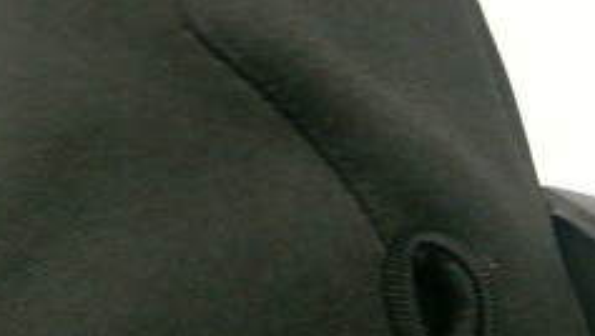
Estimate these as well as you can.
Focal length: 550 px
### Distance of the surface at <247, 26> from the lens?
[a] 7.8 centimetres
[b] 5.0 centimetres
a

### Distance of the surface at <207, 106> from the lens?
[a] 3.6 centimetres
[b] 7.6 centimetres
b

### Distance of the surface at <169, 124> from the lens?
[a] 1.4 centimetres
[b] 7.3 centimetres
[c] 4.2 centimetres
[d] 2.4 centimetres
b

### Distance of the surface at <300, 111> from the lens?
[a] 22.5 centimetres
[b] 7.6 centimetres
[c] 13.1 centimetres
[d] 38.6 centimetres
b

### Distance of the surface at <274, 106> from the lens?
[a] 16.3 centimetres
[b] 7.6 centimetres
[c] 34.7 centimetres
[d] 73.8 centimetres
b

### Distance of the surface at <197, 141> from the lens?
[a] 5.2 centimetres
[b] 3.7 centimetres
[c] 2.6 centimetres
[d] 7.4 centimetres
d

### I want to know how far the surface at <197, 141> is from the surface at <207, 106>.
0.5 centimetres

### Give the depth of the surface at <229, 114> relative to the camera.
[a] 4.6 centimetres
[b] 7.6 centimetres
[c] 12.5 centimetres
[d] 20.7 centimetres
b

